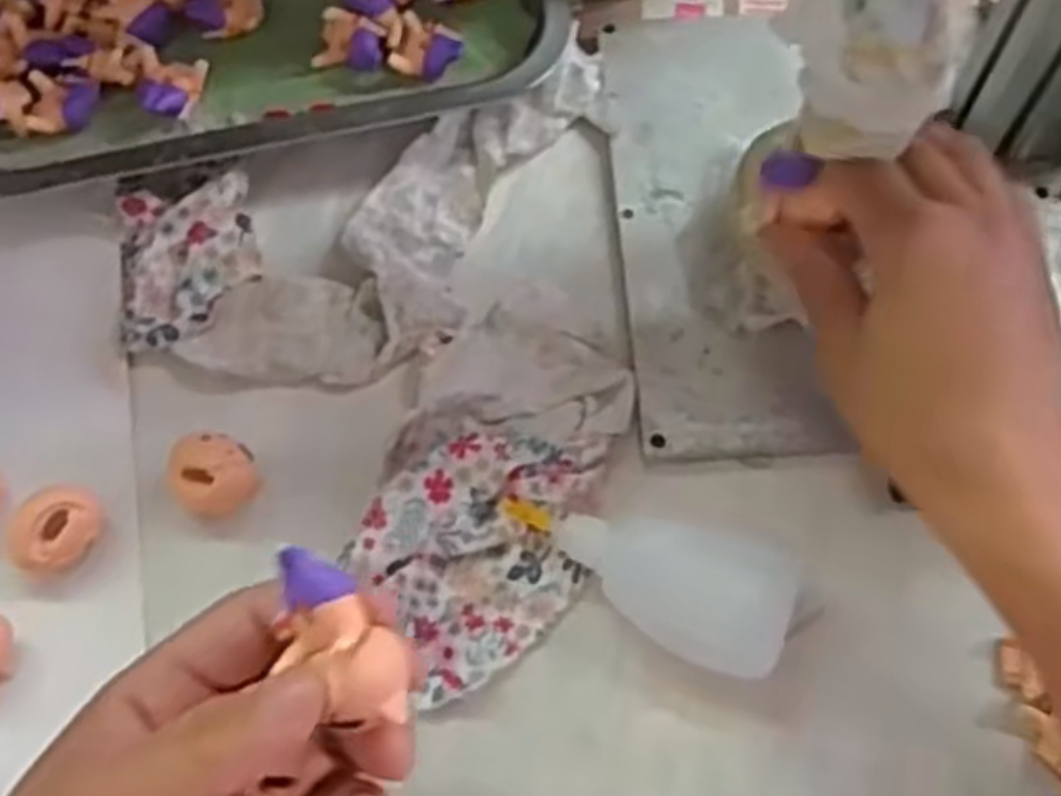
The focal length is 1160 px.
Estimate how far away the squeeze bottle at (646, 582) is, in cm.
38.9
